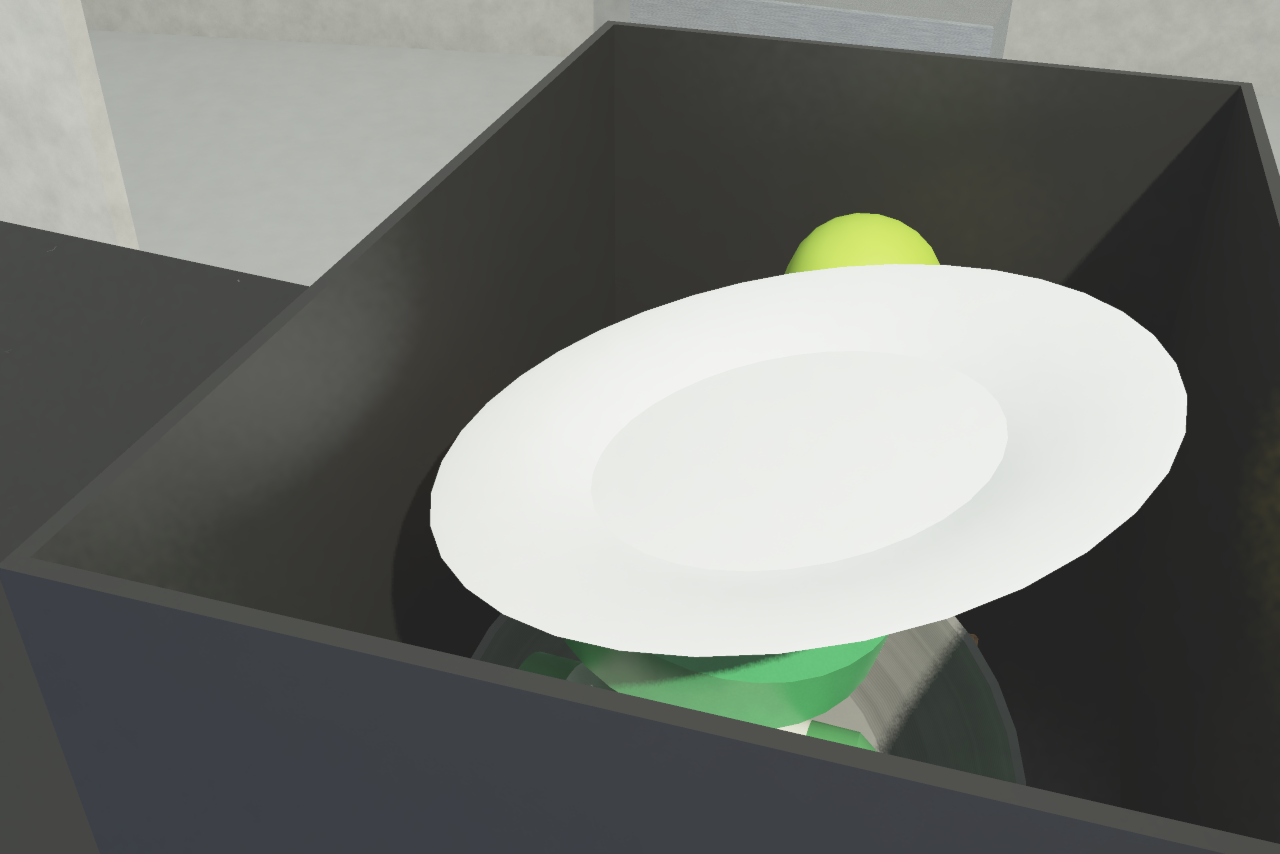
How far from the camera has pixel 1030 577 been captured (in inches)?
10.72

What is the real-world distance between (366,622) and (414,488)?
0.047 meters

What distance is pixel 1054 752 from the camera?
48.8cm

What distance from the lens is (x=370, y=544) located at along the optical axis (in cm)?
39.4

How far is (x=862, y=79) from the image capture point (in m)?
0.522

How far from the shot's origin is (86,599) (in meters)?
0.240

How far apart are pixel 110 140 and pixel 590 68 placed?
4.748 ft

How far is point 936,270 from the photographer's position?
425 mm

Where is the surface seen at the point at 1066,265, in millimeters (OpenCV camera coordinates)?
(183, -69, 539)

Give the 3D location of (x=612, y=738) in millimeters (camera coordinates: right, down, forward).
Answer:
(-5, 54, 218)

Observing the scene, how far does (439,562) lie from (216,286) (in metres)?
0.431

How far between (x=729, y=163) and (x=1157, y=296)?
0.192m

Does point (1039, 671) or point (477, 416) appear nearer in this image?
point (477, 416)

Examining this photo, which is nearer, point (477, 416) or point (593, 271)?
point (477, 416)

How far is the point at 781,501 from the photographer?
34.0 centimetres

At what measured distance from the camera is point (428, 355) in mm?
412

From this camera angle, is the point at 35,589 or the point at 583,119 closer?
the point at 35,589
